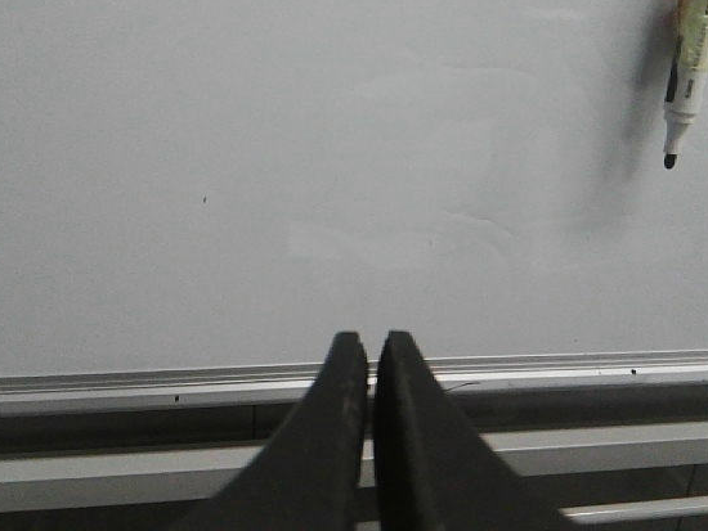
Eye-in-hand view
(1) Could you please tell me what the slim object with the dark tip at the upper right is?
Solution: It looks like a marker pen with its tip pointing down.
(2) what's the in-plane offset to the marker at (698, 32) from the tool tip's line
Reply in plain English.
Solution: Just 14.8 cm to the right and 4.0 cm up.
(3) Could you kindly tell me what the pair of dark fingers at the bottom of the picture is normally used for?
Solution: They are normally used for gripping and picking up objects.
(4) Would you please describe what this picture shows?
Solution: A pale, smooth, whiteboard-like surface with metallic rails along its lower edge fills most of the view, with a marker pointing down at the upper right and two dark gripper fingers at the bottom center.
